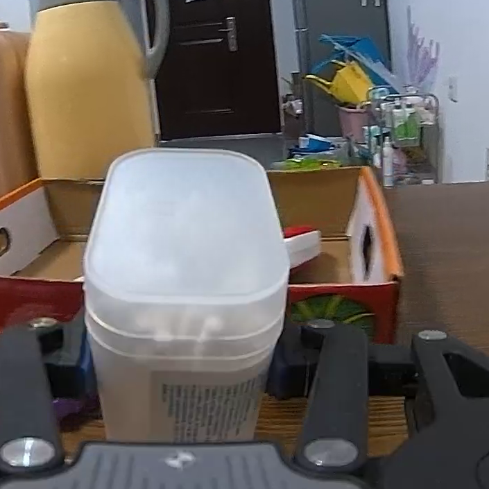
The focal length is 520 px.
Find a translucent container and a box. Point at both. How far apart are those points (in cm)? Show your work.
Translucent container: pixel (186, 259), depth ≈ 9.5 cm
Box: pixel (1, 247), depth ≈ 45.4 cm
Difference in the image plane ≈ 17.5 cm
Depth difference = 45.4 - 9.5 = 35.9 cm
Total distance = √(difference in the image plane² + depth difference²) = √(17.5² + 35.9²) = 39.9 cm
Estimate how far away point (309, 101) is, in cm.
299.4
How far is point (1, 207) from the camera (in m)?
0.45
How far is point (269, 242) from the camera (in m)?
0.10
